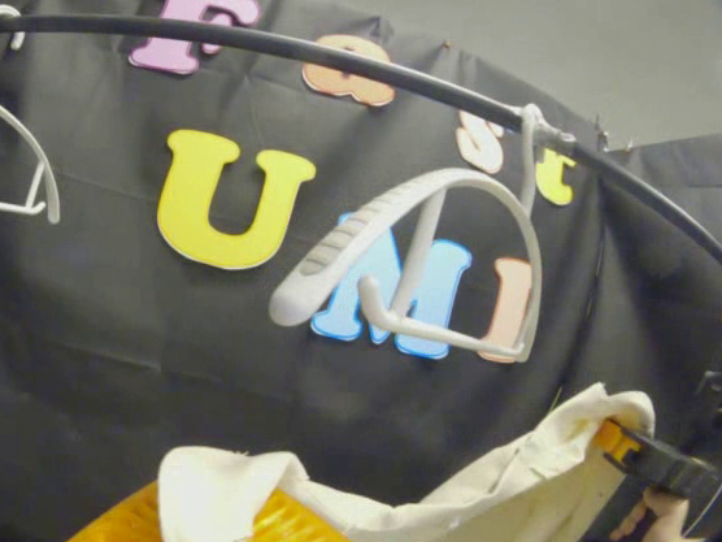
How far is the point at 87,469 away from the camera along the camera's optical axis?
0.50 m

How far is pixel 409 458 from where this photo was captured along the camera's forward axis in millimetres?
644

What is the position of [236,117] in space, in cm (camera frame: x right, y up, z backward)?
(-17.5, 27.0, -58.0)

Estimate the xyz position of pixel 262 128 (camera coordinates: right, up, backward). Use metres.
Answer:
(-0.139, 0.251, -0.596)

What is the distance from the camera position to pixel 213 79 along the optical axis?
559 mm

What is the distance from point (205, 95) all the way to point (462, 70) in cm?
46.1

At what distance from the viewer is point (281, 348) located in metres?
0.60

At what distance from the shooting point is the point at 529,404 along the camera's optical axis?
2.192 ft

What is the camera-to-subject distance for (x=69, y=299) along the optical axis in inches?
18.91

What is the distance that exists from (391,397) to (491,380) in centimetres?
17.7

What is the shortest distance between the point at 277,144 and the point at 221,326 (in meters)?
0.33

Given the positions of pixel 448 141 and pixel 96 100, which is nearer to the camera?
pixel 96 100

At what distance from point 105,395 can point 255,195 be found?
1.374ft

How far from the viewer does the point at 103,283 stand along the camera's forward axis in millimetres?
501

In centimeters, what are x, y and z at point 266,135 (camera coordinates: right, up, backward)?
(-13.3, 23.6, -59.8)

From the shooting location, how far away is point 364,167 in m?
0.64

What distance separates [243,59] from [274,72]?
0.06m

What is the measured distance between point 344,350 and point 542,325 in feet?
1.15

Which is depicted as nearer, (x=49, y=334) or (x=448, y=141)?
(x=49, y=334)

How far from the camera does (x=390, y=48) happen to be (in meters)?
0.64

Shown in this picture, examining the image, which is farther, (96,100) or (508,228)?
(508,228)
